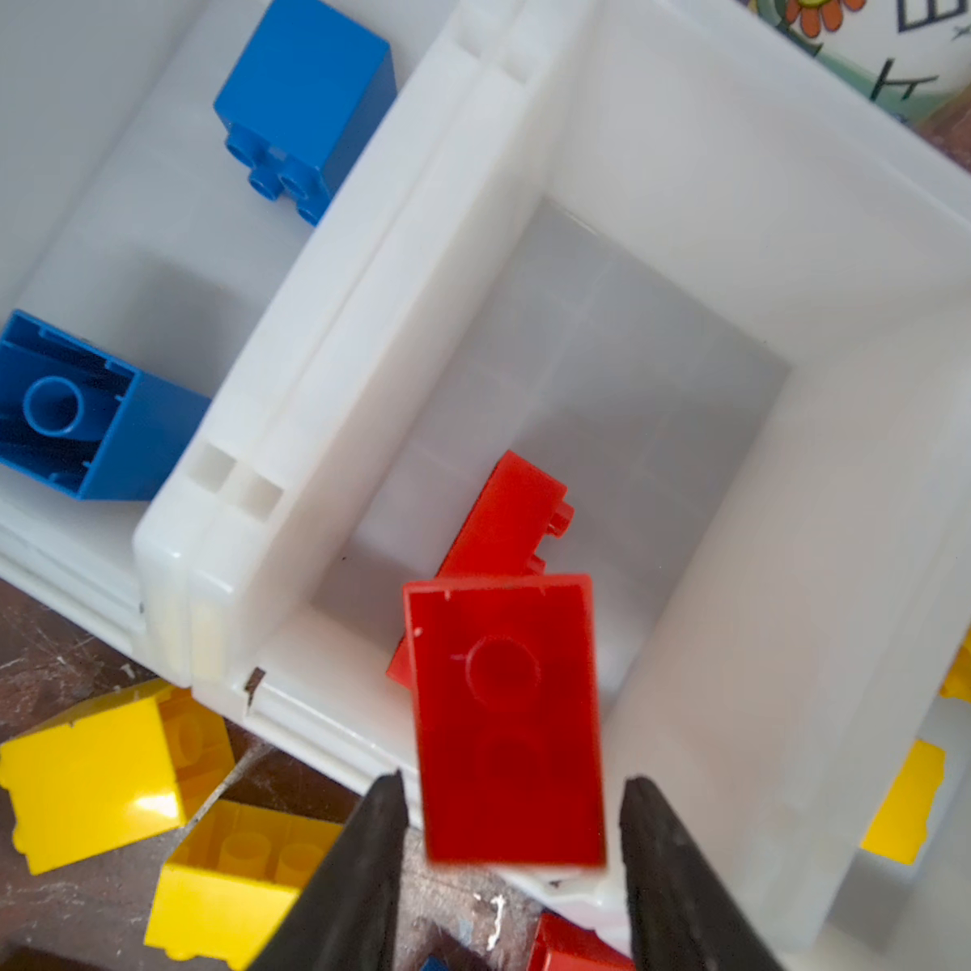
Prompt: Seen from the wrist camera, if the gripper carried a box over to the printed cup @ (867,41), which way would the gripper move, right or left?
Response: right

Prompt: Would a leftward sideways sweep of the gripper, in the camera's view, be the direction that could clip the printed cup @ (867,41)?
Response: no

